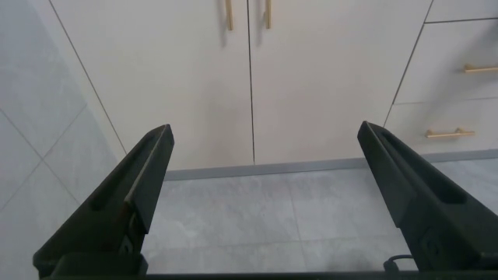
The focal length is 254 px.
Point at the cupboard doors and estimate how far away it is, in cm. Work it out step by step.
Location: (195, 70)
Edge pixels: (94, 85), (249, 79)
Size in the image = sqrt((249 - 94)**2 + (85 - 79)**2) = 155 px
Actual size ~ 36.9 cm
Depth = focal length * actual size / size in the image = 254 * 36.9 / 155 = 60.5 cm
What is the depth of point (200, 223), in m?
0.81
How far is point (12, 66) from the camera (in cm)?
42.6
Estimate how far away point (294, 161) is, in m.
0.84
